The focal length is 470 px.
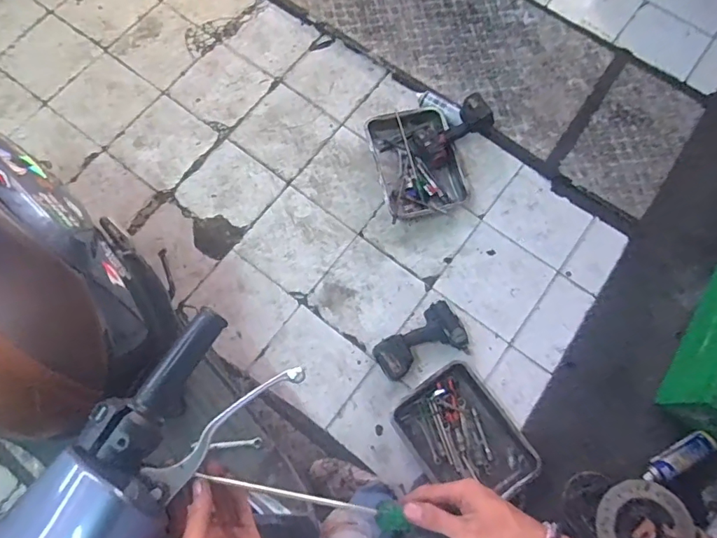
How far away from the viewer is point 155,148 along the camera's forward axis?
5.502 ft

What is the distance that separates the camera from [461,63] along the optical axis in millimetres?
1809

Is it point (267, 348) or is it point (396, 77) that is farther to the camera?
point (396, 77)

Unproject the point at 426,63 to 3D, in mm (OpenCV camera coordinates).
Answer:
(256, -784, 1812)

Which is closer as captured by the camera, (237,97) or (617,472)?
(617,472)

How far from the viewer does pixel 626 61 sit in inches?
74.91

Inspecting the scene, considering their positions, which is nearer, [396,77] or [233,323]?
[233,323]

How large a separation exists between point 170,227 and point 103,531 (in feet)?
4.378

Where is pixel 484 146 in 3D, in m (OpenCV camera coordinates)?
(0.449, -0.436, 1.702)

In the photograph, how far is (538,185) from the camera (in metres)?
1.685

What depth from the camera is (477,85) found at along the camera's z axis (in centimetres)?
177.6

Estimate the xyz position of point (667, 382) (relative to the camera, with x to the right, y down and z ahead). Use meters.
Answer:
(0.912, 0.336, 1.426)

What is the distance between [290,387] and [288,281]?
13.17 inches

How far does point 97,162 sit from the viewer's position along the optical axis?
165.0 cm

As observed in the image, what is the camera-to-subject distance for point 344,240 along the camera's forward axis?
1.597m

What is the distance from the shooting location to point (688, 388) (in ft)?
4.520

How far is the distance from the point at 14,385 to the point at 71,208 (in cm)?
38.0

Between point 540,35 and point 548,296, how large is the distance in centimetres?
106.2

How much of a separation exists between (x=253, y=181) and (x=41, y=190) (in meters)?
0.794

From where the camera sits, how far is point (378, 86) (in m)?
1.802

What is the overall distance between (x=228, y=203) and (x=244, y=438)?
830mm
